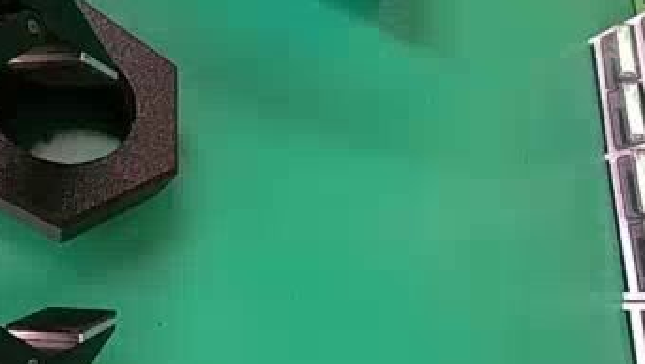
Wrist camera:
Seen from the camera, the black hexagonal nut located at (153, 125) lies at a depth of 0.17 m.
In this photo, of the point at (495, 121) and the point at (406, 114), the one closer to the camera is the point at (406, 114).
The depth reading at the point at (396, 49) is 0.34 m.
